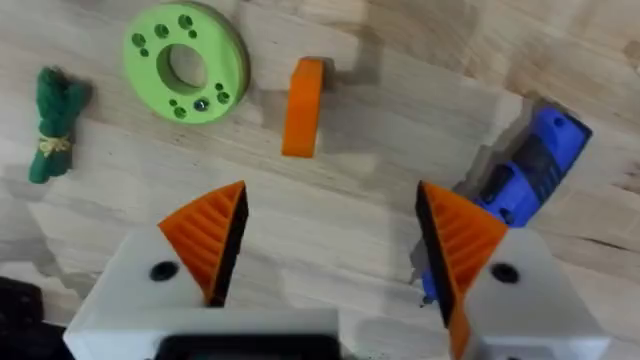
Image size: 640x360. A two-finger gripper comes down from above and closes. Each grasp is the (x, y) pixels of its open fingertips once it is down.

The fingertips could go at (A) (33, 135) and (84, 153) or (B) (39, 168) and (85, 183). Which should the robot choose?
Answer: A

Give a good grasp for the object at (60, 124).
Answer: [[37, 118], [87, 134]]

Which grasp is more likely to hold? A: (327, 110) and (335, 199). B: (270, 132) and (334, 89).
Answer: B

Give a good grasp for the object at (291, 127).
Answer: [[271, 106], [335, 111]]

